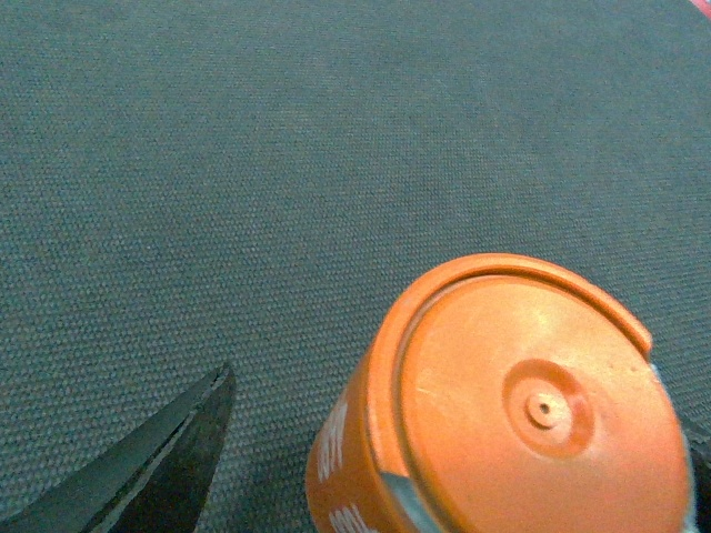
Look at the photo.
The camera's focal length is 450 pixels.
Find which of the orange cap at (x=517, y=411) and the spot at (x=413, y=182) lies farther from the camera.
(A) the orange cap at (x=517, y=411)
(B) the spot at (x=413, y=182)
B
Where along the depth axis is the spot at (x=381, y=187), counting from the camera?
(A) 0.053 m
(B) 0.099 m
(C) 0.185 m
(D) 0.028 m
C
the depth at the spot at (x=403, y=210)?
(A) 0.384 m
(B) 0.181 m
B
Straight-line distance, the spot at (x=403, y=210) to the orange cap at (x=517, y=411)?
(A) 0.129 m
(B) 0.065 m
A
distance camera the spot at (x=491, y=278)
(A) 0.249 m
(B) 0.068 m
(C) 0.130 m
B
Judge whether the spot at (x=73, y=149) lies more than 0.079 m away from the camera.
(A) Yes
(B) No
A
